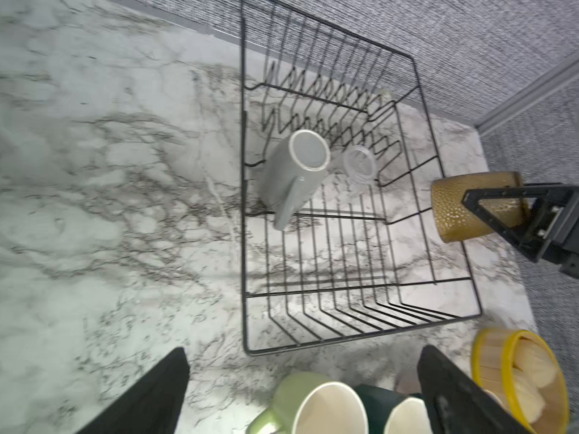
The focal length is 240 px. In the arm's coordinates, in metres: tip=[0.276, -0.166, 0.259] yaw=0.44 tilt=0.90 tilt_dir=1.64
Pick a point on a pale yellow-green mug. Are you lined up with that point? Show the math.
Pale yellow-green mug: pixel (316, 405)
Spot straight below the gripper: (217, 329)
Offset right in the picture ≈ 0.121 m
Offset up in the picture ≈ -0.083 m
Picture right, in the arm's axes = (cos(yaw), sin(yaw)) = (cos(0.44), sin(0.44)) = (0.905, 0.426)
Picture up, in the arm's axes = (-sin(yaw), cos(yaw)) = (-0.426, 0.905)
Move = offset right * picture right + offset up * picture up = 0.121 * (0.905, 0.426) + (-0.083) * (-0.426, 0.905) = (0.145, -0.024) m
Goal = tip + move = (0.276, -0.166) + (0.145, -0.024) = (0.421, -0.190) m
Length of the move = sqrt(0.145^2 + (-0.024)^2) = 0.147 m
Lined up (within 0.02 m)? 0.147 >= 0.02, so no
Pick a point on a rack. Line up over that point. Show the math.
Rack: pixel (336, 281)
Spot straight below the gripper: (217, 329)
Offset right in the picture ≈ 0.175 m
Offset up in the picture ≈ 0.064 m
Picture right, in the arm's axes = (cos(yaw), sin(yaw)) = (cos(0.44), sin(0.44)) = (0.905, 0.426)
Picture up, in the arm's axes = (-sin(yaw), cos(yaw)) = (-0.426, 0.905)
Move = offset right * picture right + offset up * picture up = 0.175 * (0.905, 0.426) + 0.064 * (-0.426, 0.905) = (0.131, 0.132) m
Goal = tip + move = (0.276, -0.166) + (0.131, 0.132) = (0.407, -0.034) m
Length of the move = sqrt(0.131^2 + 0.132^2) = 0.186 m
Lined up to begin with (within 0.02 m)? 0.186 >= 0.02, so no
